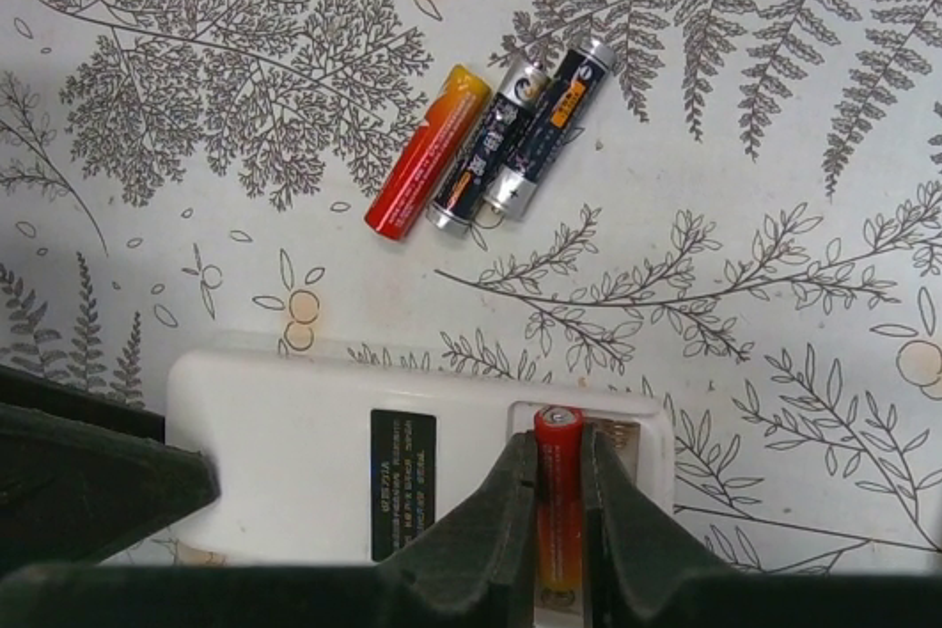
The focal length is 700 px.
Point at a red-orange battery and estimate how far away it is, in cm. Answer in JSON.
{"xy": [463, 96], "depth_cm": 15.7}
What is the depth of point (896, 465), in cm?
14.5
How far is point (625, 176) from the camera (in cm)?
15.7
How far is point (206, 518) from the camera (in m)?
0.18
